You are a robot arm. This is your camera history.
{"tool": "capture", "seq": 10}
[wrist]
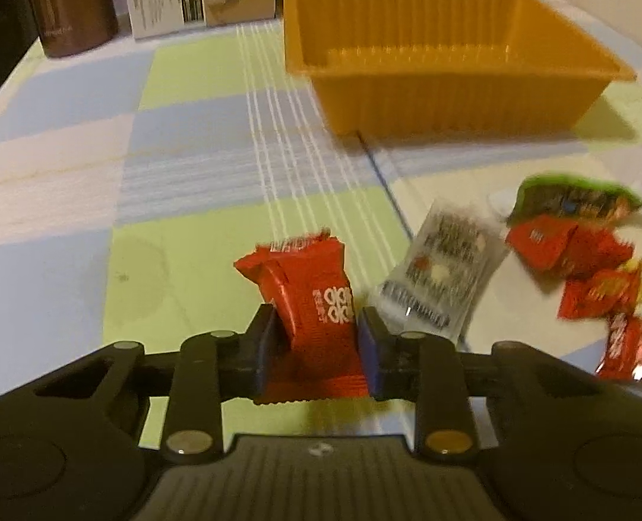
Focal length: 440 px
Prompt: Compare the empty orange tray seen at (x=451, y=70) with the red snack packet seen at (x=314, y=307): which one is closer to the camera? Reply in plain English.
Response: That's the red snack packet.

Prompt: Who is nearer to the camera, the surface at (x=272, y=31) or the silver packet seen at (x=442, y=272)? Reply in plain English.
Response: The closer one is the silver packet seen at (x=442, y=272).

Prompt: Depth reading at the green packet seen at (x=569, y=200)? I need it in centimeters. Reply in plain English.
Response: Estimated at 23.1 cm.

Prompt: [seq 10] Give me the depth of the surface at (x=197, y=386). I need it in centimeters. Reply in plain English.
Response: About 8.2 cm from the camera.

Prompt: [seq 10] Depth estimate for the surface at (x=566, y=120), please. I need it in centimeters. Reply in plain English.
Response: The depth is 30.7 cm.

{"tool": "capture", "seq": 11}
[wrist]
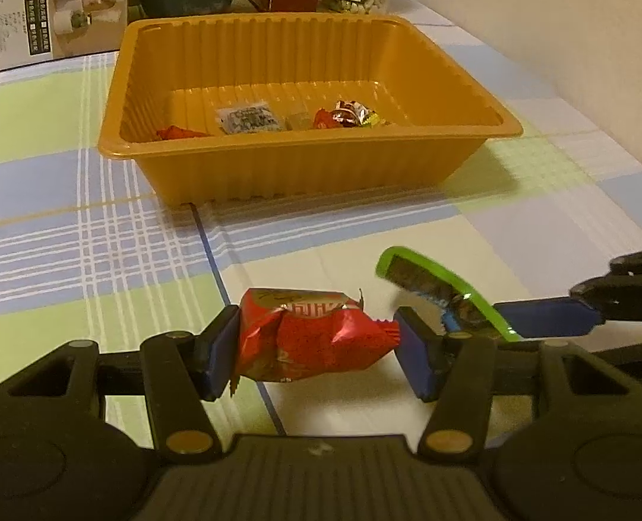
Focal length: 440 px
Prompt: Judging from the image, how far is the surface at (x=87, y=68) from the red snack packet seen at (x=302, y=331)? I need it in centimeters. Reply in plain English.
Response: Approximately 40.1 cm.

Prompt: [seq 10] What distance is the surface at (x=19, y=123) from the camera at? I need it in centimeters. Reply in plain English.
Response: I'd estimate 35.1 cm.

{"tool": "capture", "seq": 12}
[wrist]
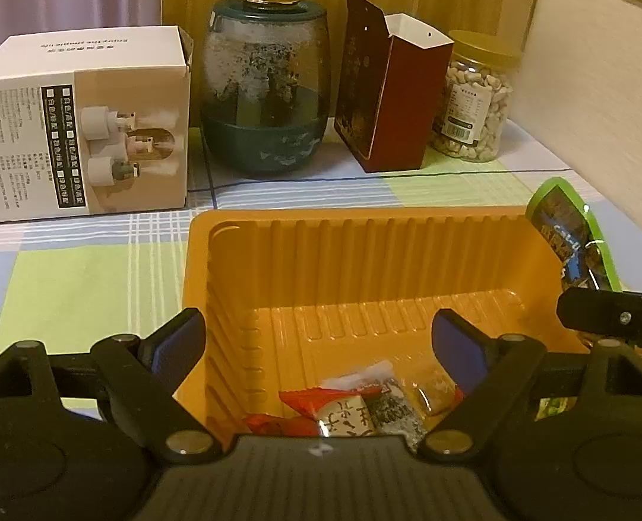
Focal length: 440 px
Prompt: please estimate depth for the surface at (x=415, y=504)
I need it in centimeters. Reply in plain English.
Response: Somewhere near 5.1 cm.

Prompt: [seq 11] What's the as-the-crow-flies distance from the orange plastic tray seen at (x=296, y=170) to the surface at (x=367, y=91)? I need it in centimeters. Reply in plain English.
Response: My estimate is 18.6 cm.

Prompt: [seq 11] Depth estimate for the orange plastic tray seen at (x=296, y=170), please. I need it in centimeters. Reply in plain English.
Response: Depth: 26.3 cm.

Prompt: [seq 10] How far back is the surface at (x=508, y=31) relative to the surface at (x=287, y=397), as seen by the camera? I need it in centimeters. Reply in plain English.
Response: Close to 25.3 cm.

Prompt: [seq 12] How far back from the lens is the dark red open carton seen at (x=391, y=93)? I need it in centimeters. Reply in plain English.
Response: About 38.9 cm.

